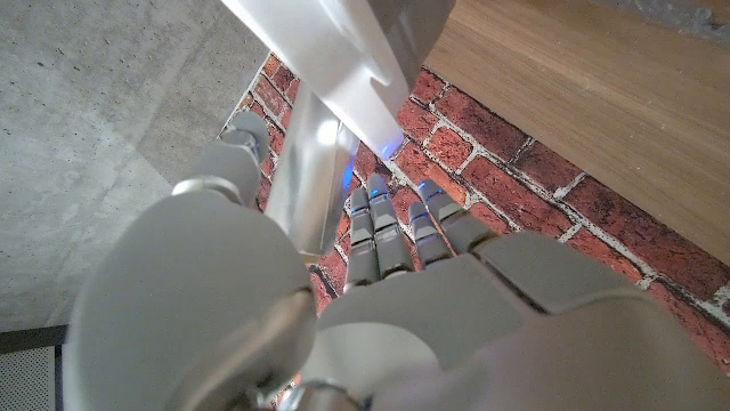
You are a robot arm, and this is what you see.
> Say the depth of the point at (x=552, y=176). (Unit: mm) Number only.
424
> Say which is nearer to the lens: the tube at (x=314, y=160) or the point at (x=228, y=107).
tube at (x=314, y=160)
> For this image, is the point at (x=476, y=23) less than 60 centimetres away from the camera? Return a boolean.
true
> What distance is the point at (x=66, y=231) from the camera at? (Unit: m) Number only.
0.861
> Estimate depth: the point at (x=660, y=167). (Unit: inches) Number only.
11.0
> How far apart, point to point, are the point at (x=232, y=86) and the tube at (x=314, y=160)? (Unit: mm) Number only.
916
